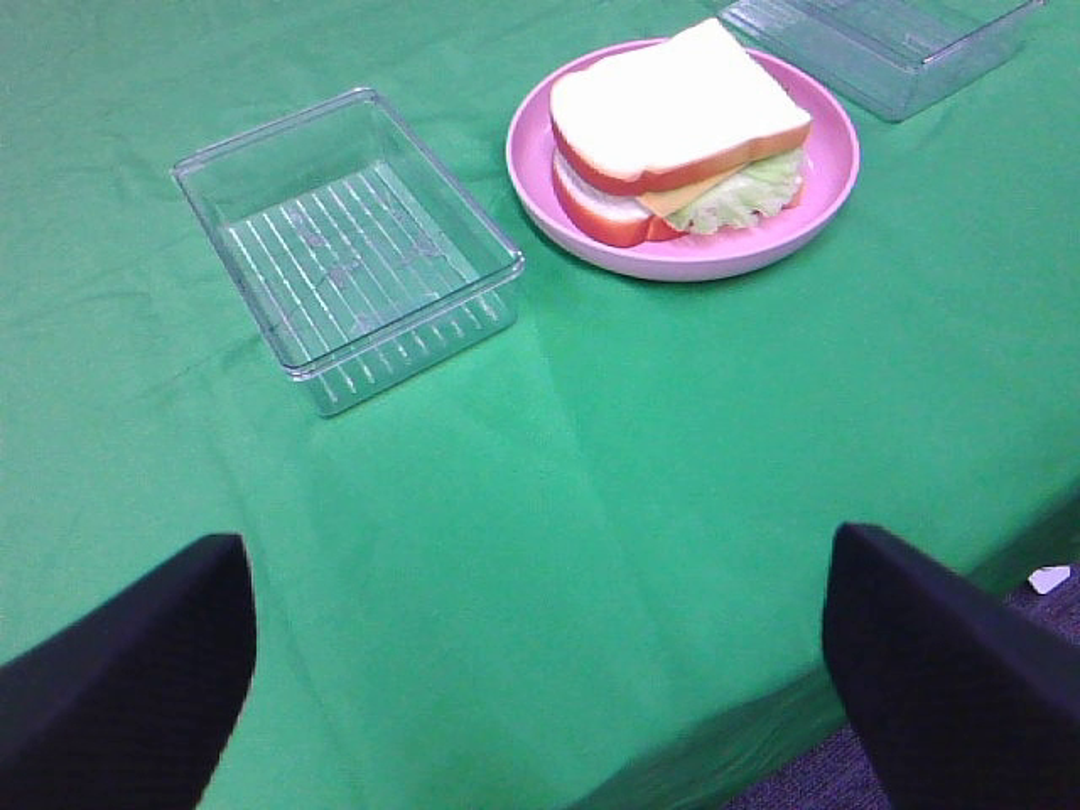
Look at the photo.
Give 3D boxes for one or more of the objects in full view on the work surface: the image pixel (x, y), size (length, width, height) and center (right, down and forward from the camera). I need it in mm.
- clear plastic basket: [361, 262]; [193, 132, 50]; [-109, -94, 474] mm

